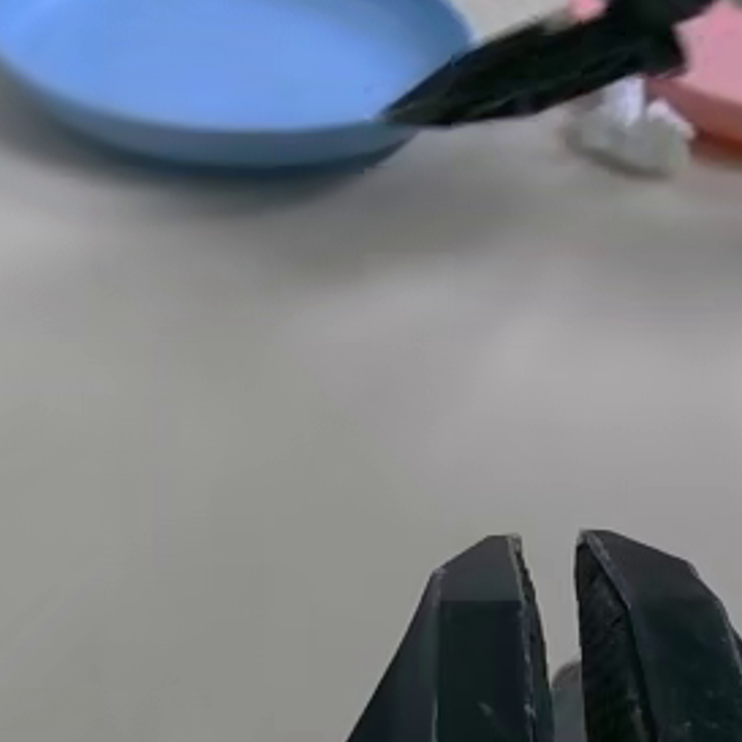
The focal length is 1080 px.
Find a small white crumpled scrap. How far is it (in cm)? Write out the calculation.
Location: (629, 137)
Edges: (615, 166), (646, 94)
Apparent size = √((646 − 615)² + (166 − 94)²) = 78 px
Actual size ≈ 3.0 cm
Depth = focal length × actual size / apparent size = 1080 × 3.0 / 78 = 41.5 cm
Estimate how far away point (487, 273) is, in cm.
35.5
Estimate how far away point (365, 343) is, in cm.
32.1
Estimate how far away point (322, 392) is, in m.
0.302
